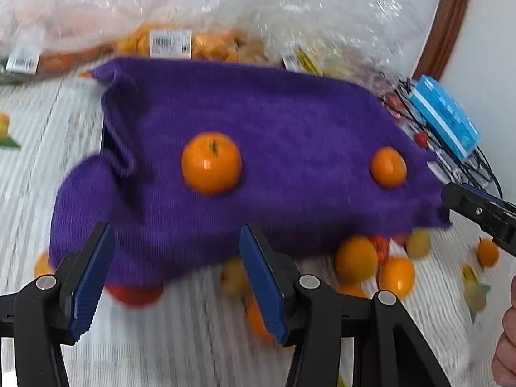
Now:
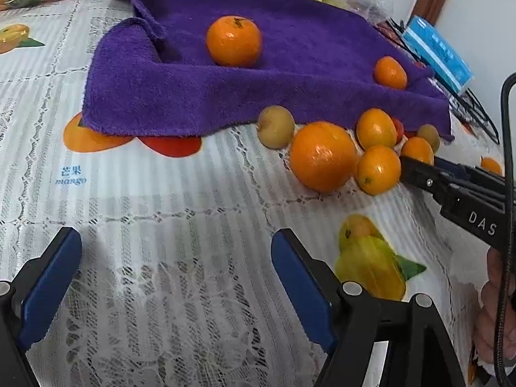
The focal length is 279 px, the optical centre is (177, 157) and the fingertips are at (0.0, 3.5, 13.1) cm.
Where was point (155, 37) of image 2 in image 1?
[121, 173]
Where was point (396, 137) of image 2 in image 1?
[377, 263]
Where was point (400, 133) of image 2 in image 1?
[385, 253]
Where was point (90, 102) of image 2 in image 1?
[53, 253]
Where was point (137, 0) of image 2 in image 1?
[109, 114]
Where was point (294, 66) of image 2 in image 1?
[279, 177]
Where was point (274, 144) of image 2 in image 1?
[235, 296]
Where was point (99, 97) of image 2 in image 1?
[60, 251]
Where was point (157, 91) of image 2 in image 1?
[116, 255]
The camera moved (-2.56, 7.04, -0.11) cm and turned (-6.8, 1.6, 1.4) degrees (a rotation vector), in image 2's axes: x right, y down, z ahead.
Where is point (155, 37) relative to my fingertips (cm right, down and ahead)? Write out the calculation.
Match in image 1: (121, 173)
Lens distortion: too large to triangulate
Depth ~ 17.5 cm
Right of the camera ~ -1.5 cm
Down from the camera ~ -8.0 cm
Offset = (right, down, depth) - fingertips = (-1.5, -8.0, 17.5) - (0.0, 3.5, 13.1) = (-1.5, -11.5, 4.4) cm
Is that point where the fingertips would close? no
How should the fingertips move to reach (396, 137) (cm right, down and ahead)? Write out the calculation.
Match in image 1: (377, 263)
Lens distortion: too large to triangulate
Depth ~ 16.0 cm
Right of the camera ~ 16.2 cm
Down from the camera ~ -1.5 cm
Offset = (right, down, depth) - fingertips = (16.2, -1.5, 16.0) - (0.0, 3.5, 13.1) = (16.2, -5.0, 2.9) cm
Is that point where the fingertips would close? no
